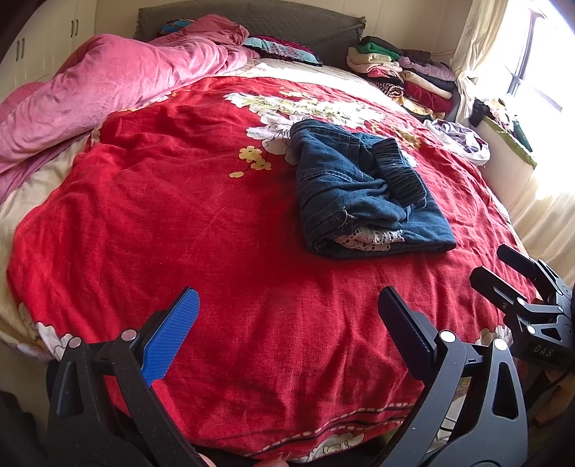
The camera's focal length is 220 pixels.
1. What distance separates pixel x=270, y=365 from the camera? Answer in centimeters. Tell me briefly.
Somewhere near 13.0cm.
2. Pixel x=181, y=140 or pixel x=198, y=331, farther from camera? Tell me briefly.
Pixel x=181, y=140 is further away.
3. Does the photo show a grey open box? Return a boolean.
false
